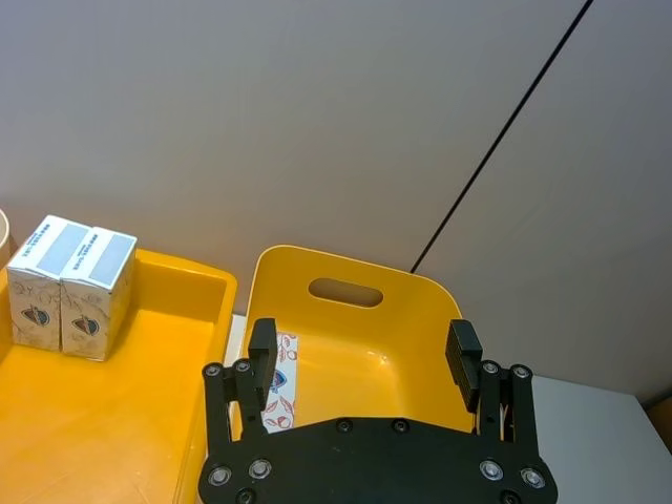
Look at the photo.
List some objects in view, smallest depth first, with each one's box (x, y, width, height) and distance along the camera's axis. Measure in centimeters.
- small cardboard box: [7, 215, 82, 136]; 29.1 cm
- small cardboard box: [61, 227, 75, 133]; 29.9 cm
- yellow plastic tray: [0, 250, 236, 254]; 33.3 cm
- white patterned box: [262, 333, 36, 101]; 39.2 cm
- yellow plastic tray: [243, 246, 231, 186]; 47.8 cm

